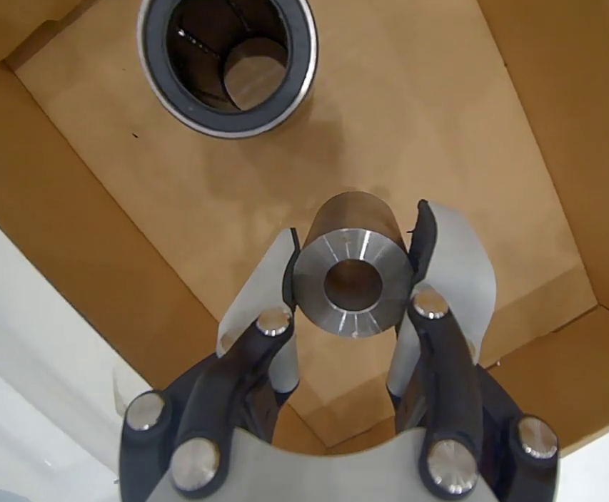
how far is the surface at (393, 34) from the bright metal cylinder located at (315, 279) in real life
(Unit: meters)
approx 0.121m
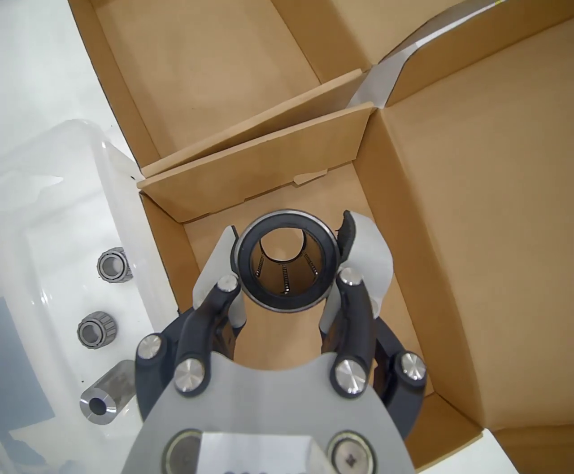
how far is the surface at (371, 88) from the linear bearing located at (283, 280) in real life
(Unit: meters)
approx 0.177m
